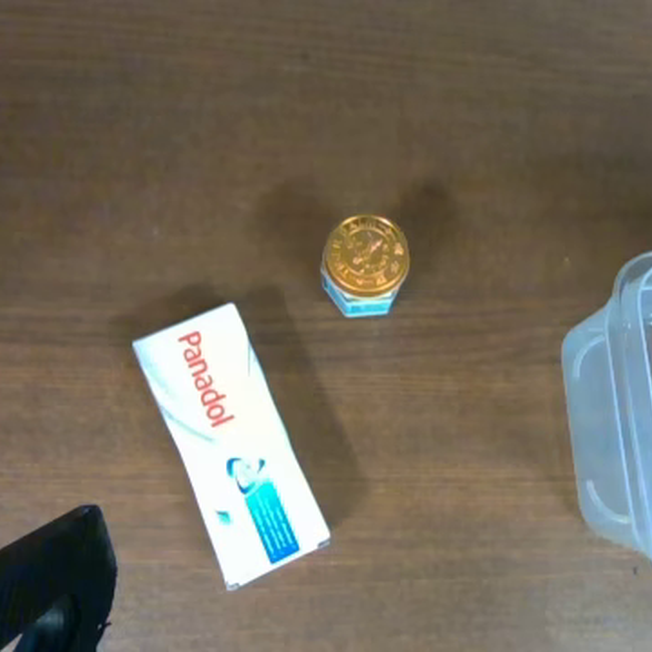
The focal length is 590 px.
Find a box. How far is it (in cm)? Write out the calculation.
Position in the image: (265, 524)
Opposite edges: (183, 323), (280, 565)
Size in the image = sqrt((280 - 183)^2 + (565 - 323)^2) = 261 px
Real size ≈ 11.9 cm
Depth = focal length * real size / size in the image = 590 * 11.9 / 261 = 26.9 cm
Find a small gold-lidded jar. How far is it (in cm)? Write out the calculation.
Position in the image: (366, 250)
Opposite edges: (321, 266), (408, 266)
Size in the image = 408 - 321 = 87 px
Real size ≈ 4.0 cm
Depth = focal length * real size / size in the image = 590 * 4.0 / 87 = 27.1 cm
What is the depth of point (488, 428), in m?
0.311
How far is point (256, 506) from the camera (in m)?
0.260
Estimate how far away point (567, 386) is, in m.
0.321
